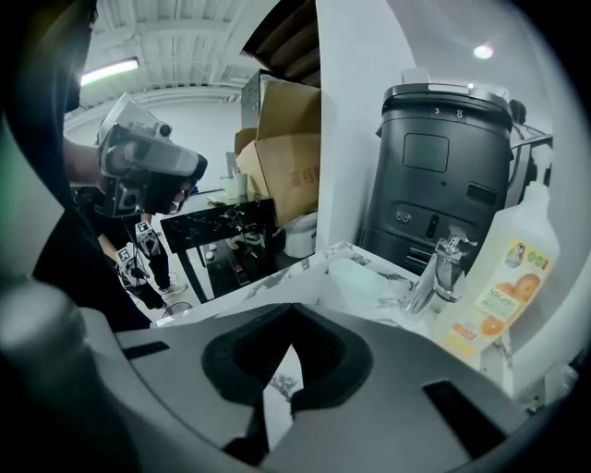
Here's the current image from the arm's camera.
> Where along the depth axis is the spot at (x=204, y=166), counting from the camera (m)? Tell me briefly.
The spot at (x=204, y=166) has a depth from the camera of 0.121 m.
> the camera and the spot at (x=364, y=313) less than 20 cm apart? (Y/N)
N.
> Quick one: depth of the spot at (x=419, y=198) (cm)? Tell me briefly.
The depth of the spot at (x=419, y=198) is 38.8 cm.
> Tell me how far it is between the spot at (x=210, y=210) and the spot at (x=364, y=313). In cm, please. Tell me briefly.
The distance of the spot at (x=210, y=210) from the spot at (x=364, y=313) is about 61.2 cm.
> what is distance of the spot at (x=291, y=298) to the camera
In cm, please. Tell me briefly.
Measured from the camera, the spot at (x=291, y=298) is 27.2 cm away.
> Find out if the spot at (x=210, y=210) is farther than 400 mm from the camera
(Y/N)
Y.
